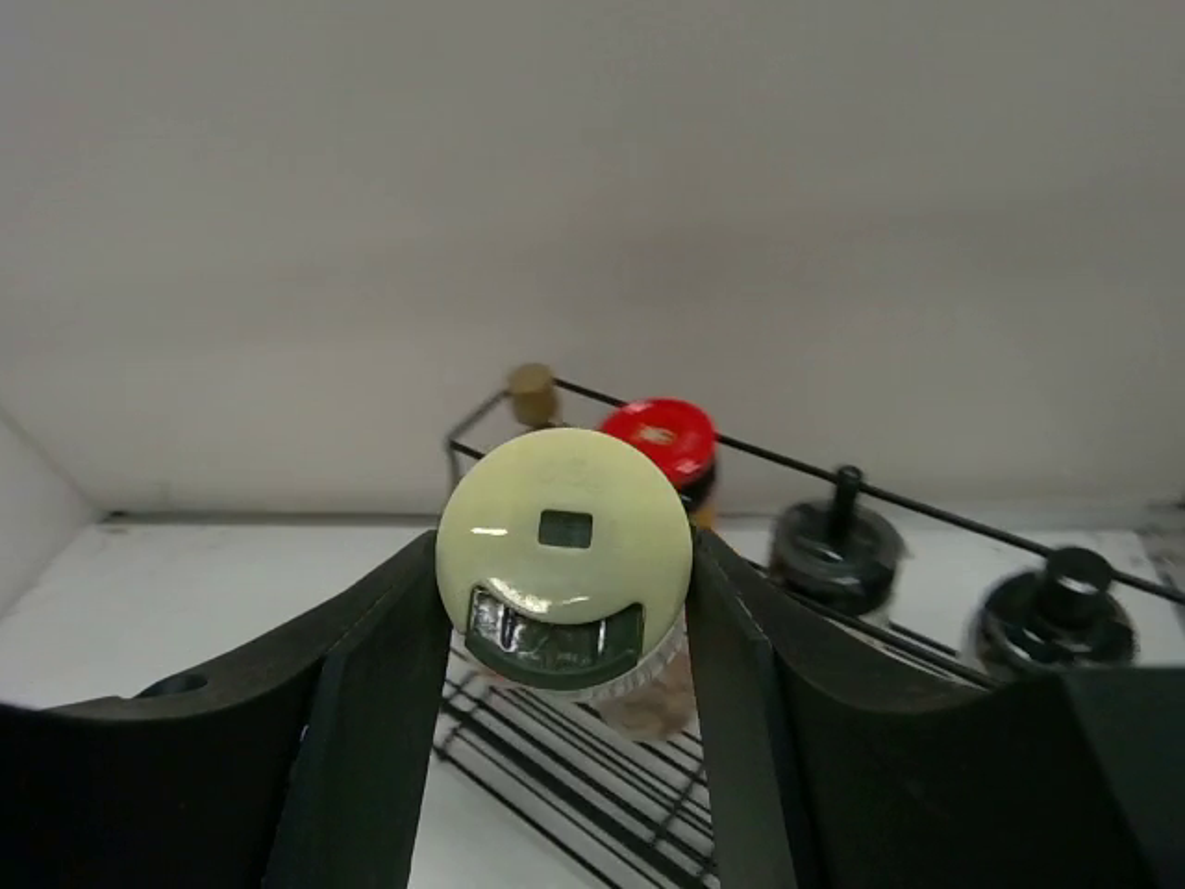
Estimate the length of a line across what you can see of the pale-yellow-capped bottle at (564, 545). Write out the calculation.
Real size: about 4.7 cm
Edge pixels: (563, 428), (566, 697)
Size in the image = sqrt((566 - 563)^2 + (697 - 428)^2) = 269 px
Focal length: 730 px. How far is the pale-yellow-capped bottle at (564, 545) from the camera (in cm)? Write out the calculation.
Depth = focal length * real size / size in the image = 730 * 4.7 / 269 = 12.8 cm
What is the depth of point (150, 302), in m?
0.645
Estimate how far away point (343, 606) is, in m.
0.101
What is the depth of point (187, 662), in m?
0.673
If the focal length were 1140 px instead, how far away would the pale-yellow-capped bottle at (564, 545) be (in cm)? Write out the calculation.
Depth = focal length * real size / size in the image = 1140 * 4.7 / 269 = 19.9 cm
